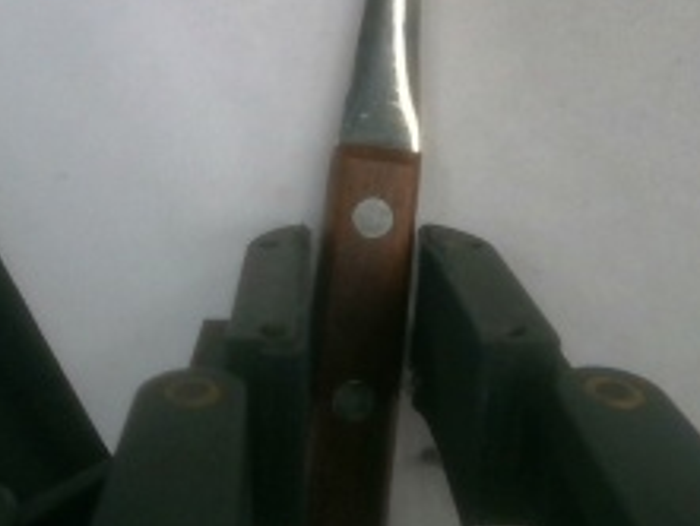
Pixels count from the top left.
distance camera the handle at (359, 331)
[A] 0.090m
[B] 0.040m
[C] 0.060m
A

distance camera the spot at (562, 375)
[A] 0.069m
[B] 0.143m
A

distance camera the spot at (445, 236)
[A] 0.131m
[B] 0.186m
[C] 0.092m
C

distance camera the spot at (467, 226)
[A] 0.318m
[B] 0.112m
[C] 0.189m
B

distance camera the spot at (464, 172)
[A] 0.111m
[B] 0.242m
A

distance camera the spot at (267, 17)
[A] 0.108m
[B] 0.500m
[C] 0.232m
A

